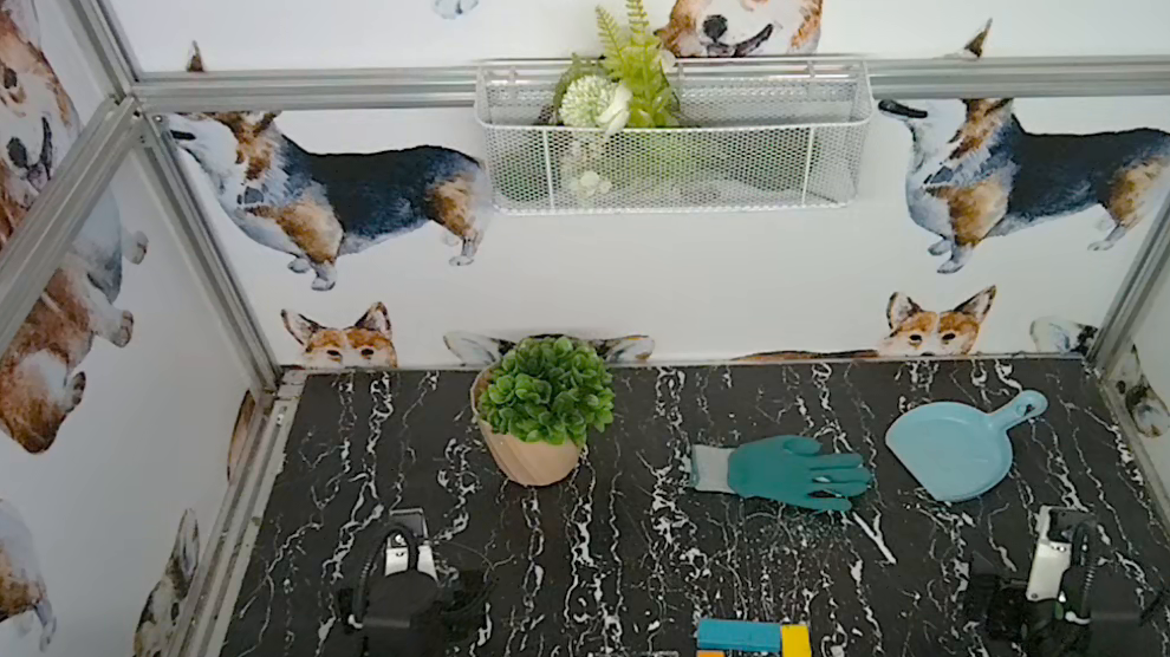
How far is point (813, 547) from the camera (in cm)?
104.9
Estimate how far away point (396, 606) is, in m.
0.731
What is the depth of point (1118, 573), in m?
1.029
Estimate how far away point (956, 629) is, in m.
0.978
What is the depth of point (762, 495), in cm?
108.7
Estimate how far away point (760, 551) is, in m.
1.046
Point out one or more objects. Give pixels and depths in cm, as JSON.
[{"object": "teal rubber glove", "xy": [812, 474], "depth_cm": 110.3}, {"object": "green potted plant", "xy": [535, 412], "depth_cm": 97.5}]
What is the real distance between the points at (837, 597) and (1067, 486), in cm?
35.2
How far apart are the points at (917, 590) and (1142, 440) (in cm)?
45.3
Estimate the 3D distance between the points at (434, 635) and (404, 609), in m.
0.044
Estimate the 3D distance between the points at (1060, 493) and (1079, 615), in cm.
42.4
